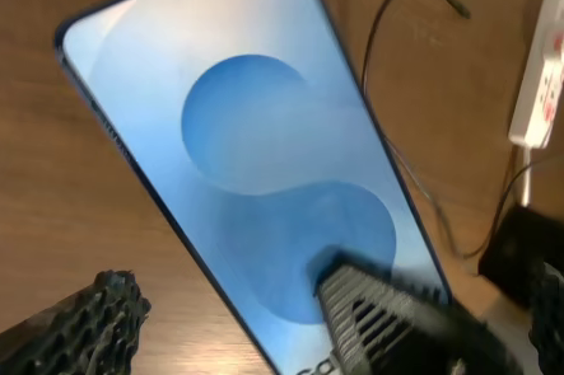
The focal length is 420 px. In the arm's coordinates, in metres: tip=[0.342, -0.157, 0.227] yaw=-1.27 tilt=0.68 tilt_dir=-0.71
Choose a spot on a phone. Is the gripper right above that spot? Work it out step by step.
Phone: at (205, 62)
Going straight down, the gripper lands at: (251, 234)
Offset right in the image ≈ -0.013 m
Offset up in the image ≈ 0.054 m
Image right, in the arm's axes = (cos(yaw), sin(yaw)) = (cos(-1.27), sin(-1.27)) = (0.296, -0.955)
Image up, in the arm's axes = (-sin(yaw), cos(yaw)) = (0.955, 0.296)
Move = offset right × image right + offset up × image up = -0.013 × (0.296, -0.955) + 0.054 × (0.955, 0.296) = (0.048, 0.028) m
New position = tip + move = (0.342, -0.157) + (0.048, 0.028) = (0.390, -0.129) m
Length of the move = √(0.048² + 0.028²) = 0.056 m
Lined up (within 0.02 m)? 0.056 ≥ 0.02, so no
